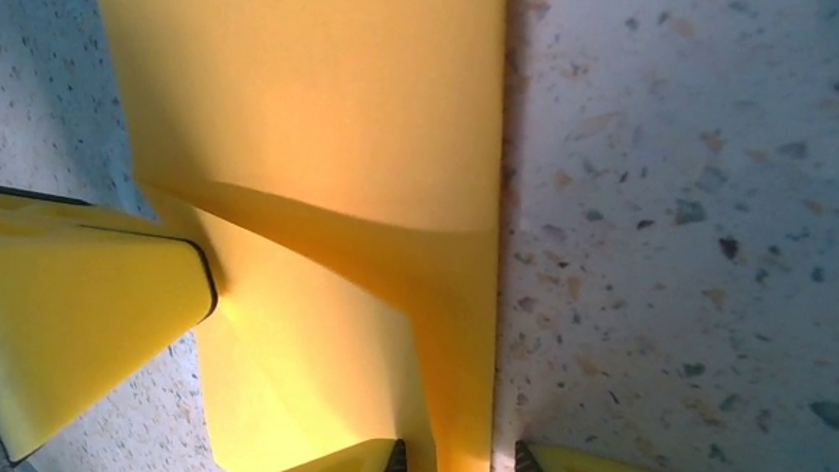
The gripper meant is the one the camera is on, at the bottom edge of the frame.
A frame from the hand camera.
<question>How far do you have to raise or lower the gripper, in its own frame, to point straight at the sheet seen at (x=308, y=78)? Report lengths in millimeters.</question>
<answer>58mm up</answer>
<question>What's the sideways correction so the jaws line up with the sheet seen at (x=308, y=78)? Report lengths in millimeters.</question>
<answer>25mm to the left</answer>
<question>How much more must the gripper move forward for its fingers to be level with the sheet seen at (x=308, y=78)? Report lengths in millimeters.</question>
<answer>25mm</answer>
